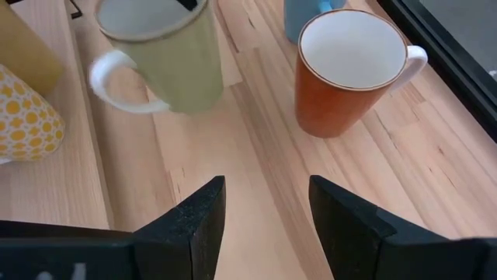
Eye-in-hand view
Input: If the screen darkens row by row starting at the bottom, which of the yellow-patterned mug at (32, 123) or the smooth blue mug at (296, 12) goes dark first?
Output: the yellow-patterned mug
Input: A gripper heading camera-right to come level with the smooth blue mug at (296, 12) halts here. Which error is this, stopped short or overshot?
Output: stopped short
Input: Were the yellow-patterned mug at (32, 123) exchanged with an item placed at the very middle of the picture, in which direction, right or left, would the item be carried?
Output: left
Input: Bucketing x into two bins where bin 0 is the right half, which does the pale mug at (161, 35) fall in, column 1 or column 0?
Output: column 1
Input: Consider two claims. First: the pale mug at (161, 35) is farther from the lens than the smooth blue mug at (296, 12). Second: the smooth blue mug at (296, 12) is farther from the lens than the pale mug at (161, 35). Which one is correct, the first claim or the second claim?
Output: the second claim
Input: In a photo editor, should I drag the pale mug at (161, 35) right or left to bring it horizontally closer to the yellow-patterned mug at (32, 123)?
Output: left
